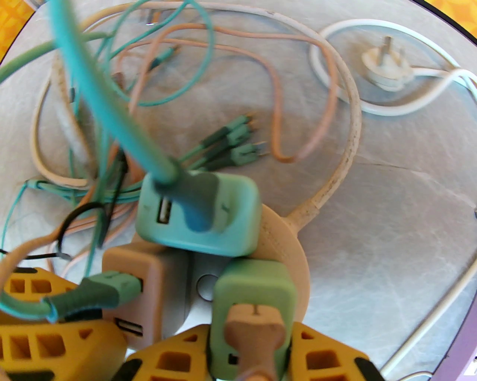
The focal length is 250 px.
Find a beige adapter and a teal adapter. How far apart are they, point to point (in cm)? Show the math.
Beige adapter: pixel (149, 319), depth ~ 7.6 cm
Teal adapter: pixel (168, 220), depth ~ 7.8 cm
Offset in the image plane ~ 3.6 cm
Depth offset = 7.8 - 7.6 = 0.2 cm
Straight-line distance = sqrt(offset in the image plane**2 + depth offset**2) = sqrt(3.6**2 + 0.2**2) = 3.6 cm
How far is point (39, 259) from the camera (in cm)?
16.4
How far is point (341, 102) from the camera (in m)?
0.150
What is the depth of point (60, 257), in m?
0.157
